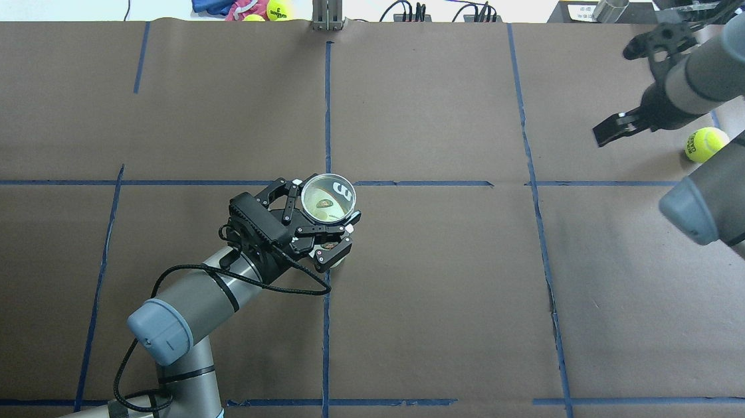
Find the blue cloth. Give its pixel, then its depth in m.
(222, 6), 1.164 m
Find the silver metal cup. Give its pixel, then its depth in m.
(607, 11), 1.067 m
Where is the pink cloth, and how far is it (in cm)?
(260, 8), 114.8 cm
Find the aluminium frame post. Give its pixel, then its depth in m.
(327, 16), 0.994 m
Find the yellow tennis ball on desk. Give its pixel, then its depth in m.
(277, 10), 1.123 m
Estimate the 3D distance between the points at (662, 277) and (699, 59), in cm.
43.1
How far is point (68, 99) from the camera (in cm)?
96.2
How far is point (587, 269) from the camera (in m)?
0.839
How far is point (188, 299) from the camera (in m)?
0.539
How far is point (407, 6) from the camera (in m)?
1.113
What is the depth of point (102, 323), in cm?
79.5
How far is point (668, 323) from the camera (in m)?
0.806
